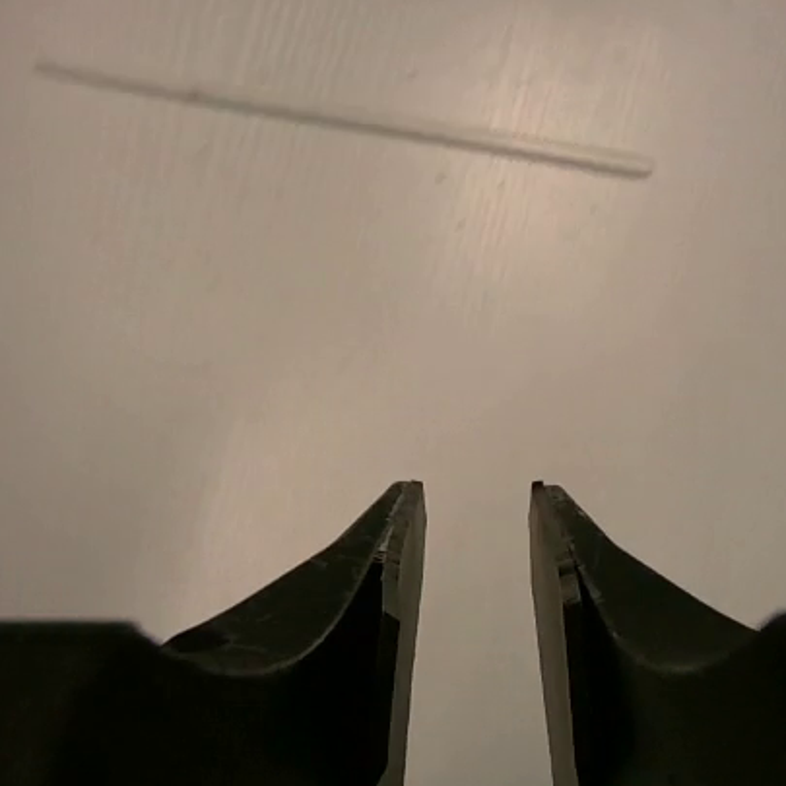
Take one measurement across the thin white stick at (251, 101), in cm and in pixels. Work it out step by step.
Actual size ≈ 23.6 cm
Endpoints: (35, 66), (652, 168)
Size in the image = √((652 - 35)² + (168 - 66)²) = 625 px
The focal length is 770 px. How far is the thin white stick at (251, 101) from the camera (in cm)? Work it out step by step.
Distance = focal length · actual size / size in the image = 770 · 23.6 / 625 = 29.1 cm
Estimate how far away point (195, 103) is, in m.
0.270
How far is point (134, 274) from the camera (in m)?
0.275
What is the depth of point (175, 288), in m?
0.280
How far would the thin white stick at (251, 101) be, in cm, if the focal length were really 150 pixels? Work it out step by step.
Distance = focal length · actual size / size in the image = 150 · 23.6 / 625 = 5.7 cm
